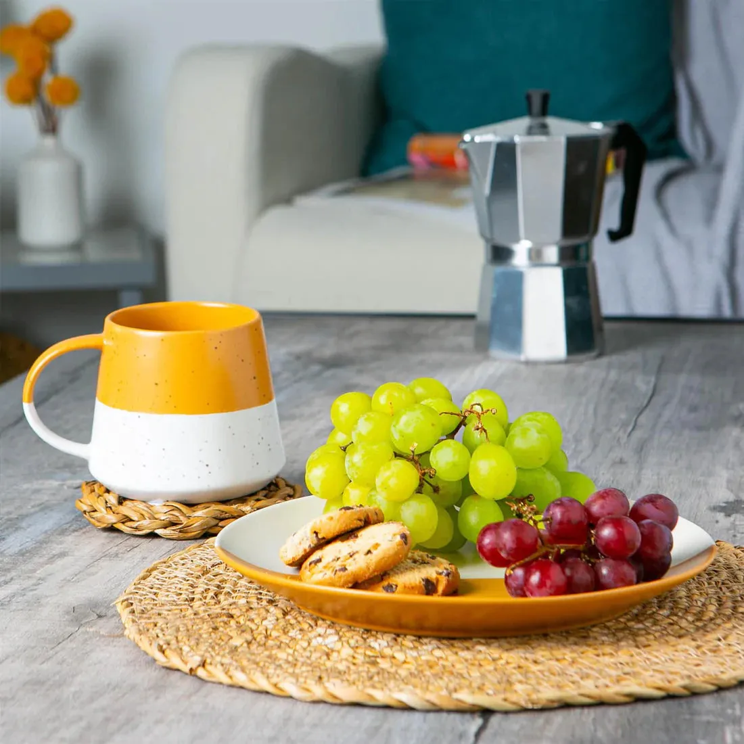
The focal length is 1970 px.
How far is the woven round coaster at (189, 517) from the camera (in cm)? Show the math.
Edges: (76, 500), (302, 494)
Real size ≈ 10.3 cm
Size in pixels = √((302 − 76)² + (500 − 494)²) = 226 px
Depth = focal length × real size / size in pixels = 1970 × 10.3 / 226 = 89.8 cm
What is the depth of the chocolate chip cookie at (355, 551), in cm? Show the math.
Edges: (303, 581), (410, 534)
Real size ≈ 4.5 cm
Size in pixels = √((410 − 303)² + (581 − 534)²) = 117 px
Depth = focal length × real size / size in pixels = 1970 × 4.5 / 117 = 75.8 cm
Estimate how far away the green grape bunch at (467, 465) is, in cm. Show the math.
Edges: (332, 403), (586, 500)
Real size ≈ 11.5 cm
Size in pixels = √((586 − 332)² + (500 − 403)²) = 272 px
Depth = focal length × real size / size in pixels = 1970 × 11.5 / 272 = 83.3 cm
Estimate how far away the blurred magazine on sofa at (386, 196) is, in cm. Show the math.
Edges: (294, 200), (477, 228)
Real size ≈ 22.7 cm
Size in pixels = √((477 − 294)² + (228 − 200)²) = 185 px
Depth = focal length × real size / size in pixels = 1970 × 22.7 / 185 = 241.7 cm
